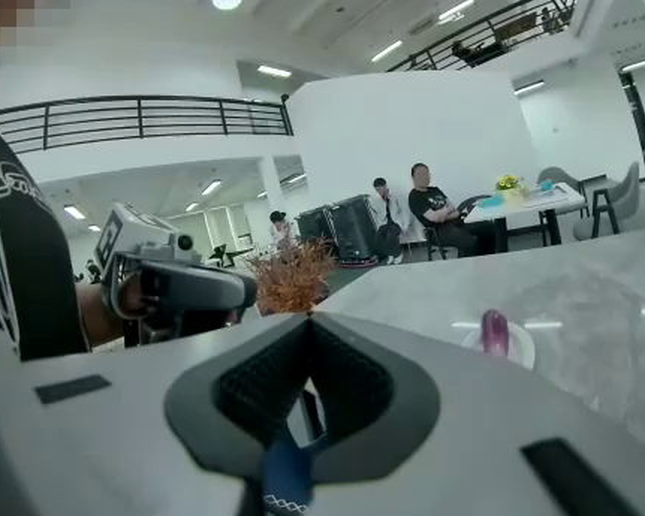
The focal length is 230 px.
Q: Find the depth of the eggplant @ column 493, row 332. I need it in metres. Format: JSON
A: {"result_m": 0.33}
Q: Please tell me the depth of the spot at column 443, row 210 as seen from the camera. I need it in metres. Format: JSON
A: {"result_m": 1.87}
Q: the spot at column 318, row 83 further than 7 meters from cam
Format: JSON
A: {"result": false}
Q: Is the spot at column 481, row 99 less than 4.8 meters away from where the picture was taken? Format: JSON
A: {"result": true}
